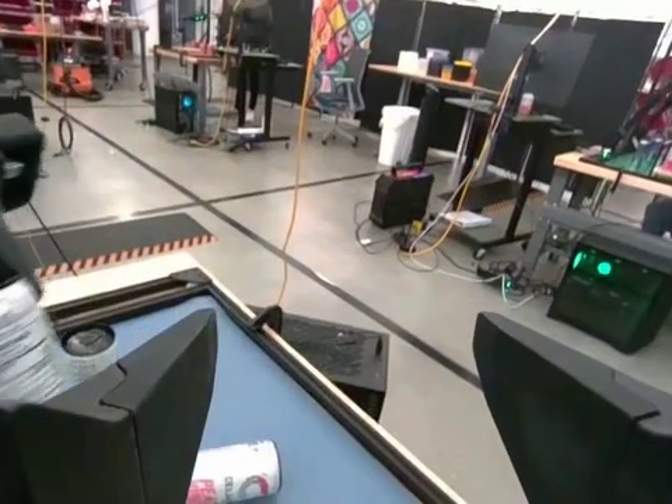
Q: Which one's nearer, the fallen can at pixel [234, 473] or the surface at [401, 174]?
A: fallen can at pixel [234, 473]
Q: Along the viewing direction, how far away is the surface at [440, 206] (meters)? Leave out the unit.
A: 3.86
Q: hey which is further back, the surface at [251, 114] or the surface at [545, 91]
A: surface at [251, 114]
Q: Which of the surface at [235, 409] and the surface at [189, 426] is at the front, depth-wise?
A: surface at [189, 426]
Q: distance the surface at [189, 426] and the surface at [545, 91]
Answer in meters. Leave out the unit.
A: 3.32
